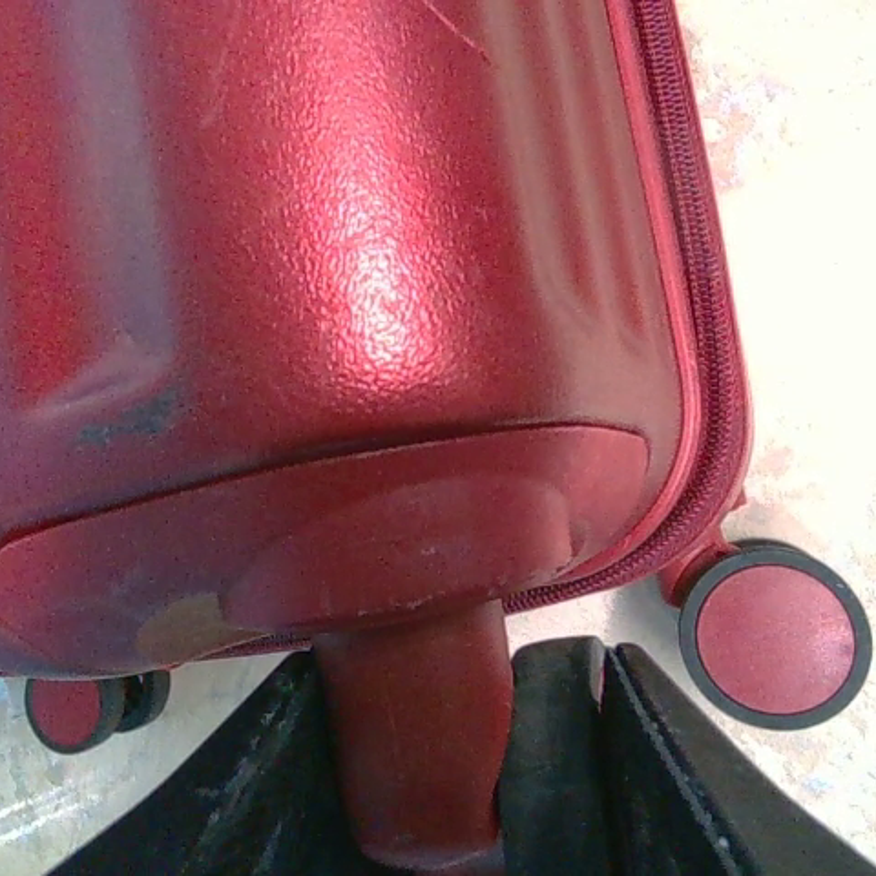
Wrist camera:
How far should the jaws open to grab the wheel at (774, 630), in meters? roughly 0.055 m
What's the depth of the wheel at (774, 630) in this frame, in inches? About 8.7 in from the camera.
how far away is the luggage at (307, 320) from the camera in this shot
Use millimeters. Approximately 56 mm.
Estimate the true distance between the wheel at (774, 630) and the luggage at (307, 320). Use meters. About 0.210 m.
